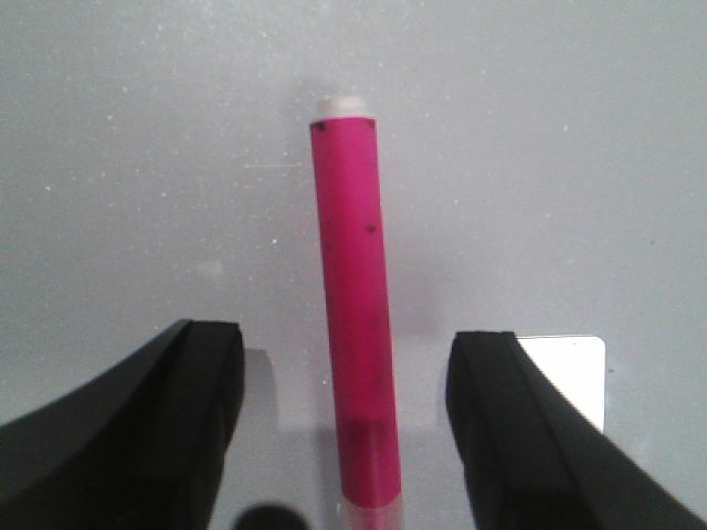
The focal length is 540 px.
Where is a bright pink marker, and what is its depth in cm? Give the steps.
Location: (345, 151)
Edge pixels: (328, 316), (388, 312)
Span in the image = √((388 − 328)² + (316 − 312)²) = 60 px
Physical span ≈ 1.4 cm
Distance = focal length × physical span ÷ span in the image = 540 × 1.4 ÷ 60 = 12.6 cm
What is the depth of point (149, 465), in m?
0.071
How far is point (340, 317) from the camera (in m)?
0.129
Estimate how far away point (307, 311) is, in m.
0.142
